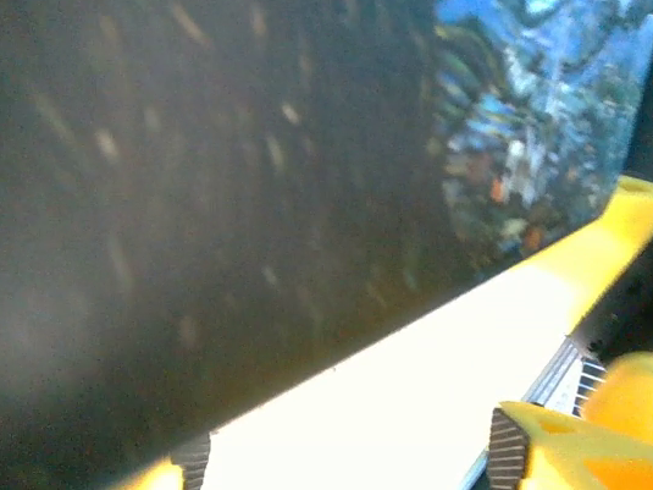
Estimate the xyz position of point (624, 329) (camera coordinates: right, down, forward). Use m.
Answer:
(0.106, 0.030, 0.165)

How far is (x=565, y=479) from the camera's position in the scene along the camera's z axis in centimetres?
6.1

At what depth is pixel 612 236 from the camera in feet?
0.48

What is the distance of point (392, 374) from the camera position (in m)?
0.22

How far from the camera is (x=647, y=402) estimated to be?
7.7 centimetres

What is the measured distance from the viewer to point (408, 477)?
10.28 inches

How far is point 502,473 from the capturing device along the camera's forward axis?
0.09 metres

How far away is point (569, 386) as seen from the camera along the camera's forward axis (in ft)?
1.98

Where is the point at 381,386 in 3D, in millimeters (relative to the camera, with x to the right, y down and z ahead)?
(25, 63, 211)

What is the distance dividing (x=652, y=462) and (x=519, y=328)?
313mm

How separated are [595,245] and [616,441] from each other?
9.4 cm

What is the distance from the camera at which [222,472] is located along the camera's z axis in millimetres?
146

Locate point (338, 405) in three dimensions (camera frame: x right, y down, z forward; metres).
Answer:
(0.005, 0.063, 0.188)

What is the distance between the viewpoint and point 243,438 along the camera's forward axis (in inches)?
5.88

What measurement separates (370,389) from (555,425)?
0.438 feet

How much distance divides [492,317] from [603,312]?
142 mm
